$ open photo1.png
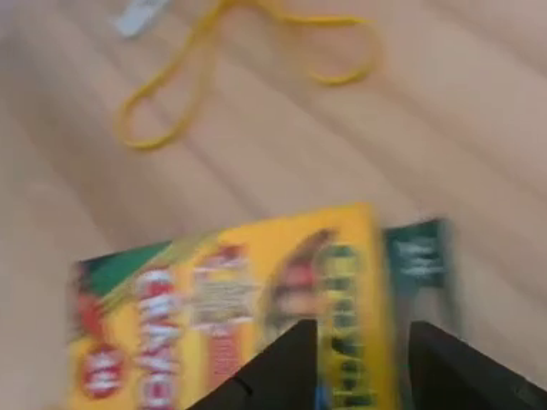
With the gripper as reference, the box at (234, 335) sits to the left.
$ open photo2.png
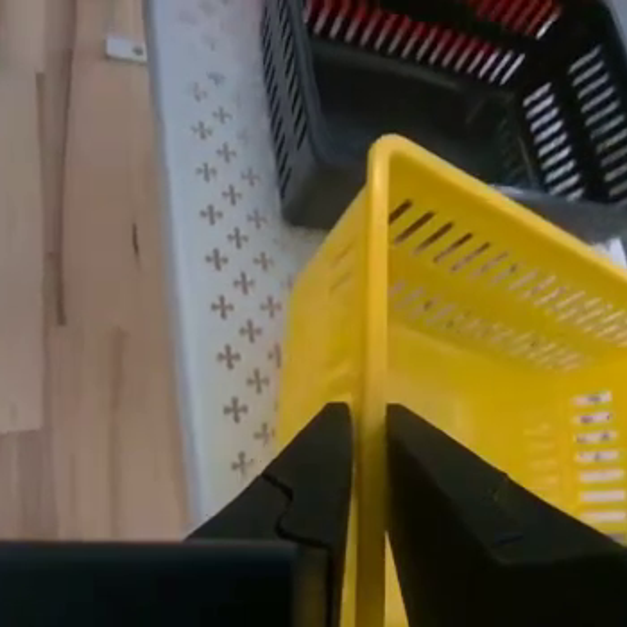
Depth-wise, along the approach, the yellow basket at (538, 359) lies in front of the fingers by 0.098 m.
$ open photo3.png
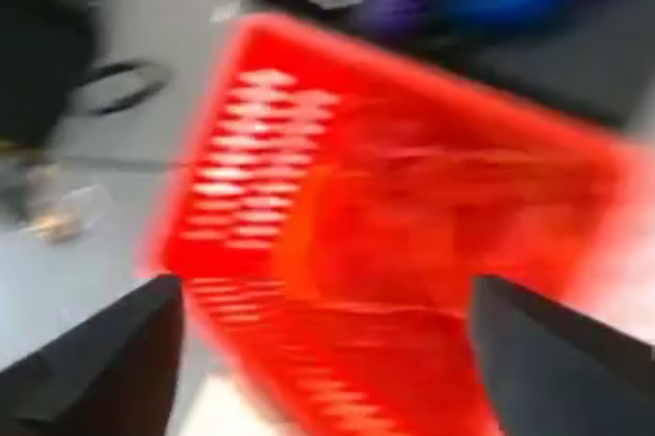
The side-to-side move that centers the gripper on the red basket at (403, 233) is 0.039 m right.
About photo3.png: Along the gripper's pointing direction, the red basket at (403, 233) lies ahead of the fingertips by 0.126 m.
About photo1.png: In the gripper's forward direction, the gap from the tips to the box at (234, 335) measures 0.010 m.
